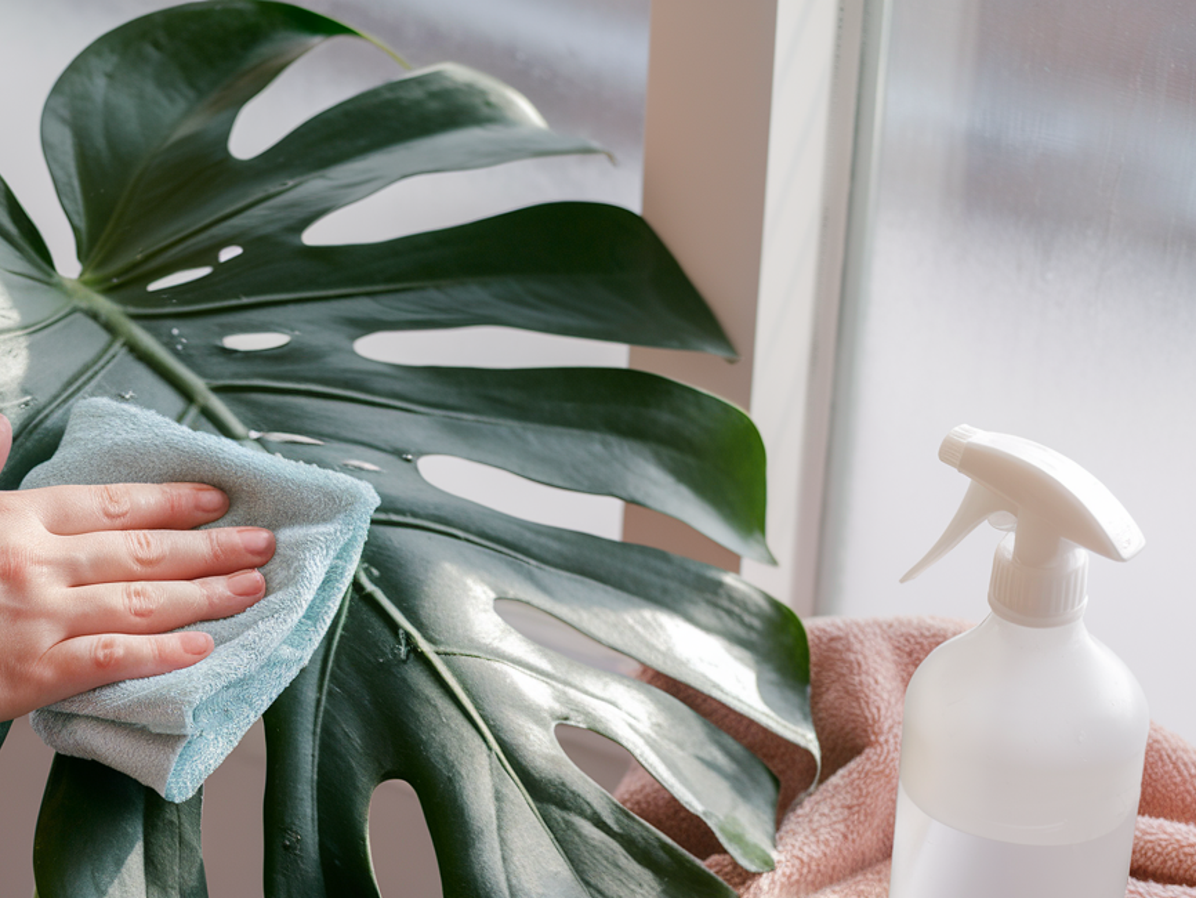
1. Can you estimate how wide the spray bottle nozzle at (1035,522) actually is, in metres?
About 0.08 m.
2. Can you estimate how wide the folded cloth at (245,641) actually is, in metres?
About 0.14 m.
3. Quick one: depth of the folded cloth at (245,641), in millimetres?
About 766 mm.
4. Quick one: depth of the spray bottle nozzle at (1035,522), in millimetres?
About 718 mm.
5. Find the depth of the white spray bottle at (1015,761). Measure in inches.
About 29 in.
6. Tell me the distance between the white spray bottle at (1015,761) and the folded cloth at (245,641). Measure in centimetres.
About 29 cm.
